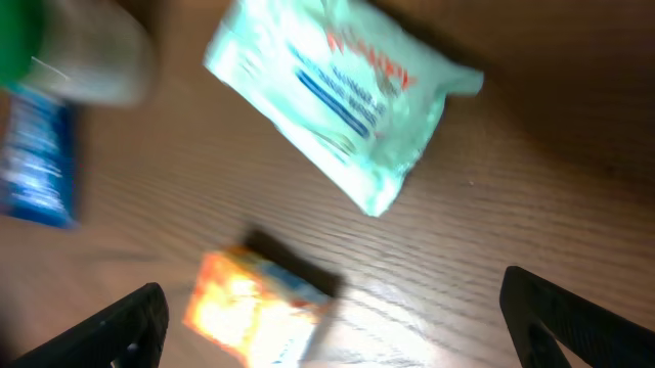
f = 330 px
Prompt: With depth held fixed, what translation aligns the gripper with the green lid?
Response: 15.5 centimeters left, 6.5 centimeters up

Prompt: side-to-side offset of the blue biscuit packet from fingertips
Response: 23.4 centimeters left

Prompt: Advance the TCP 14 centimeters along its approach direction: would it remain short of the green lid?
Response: no

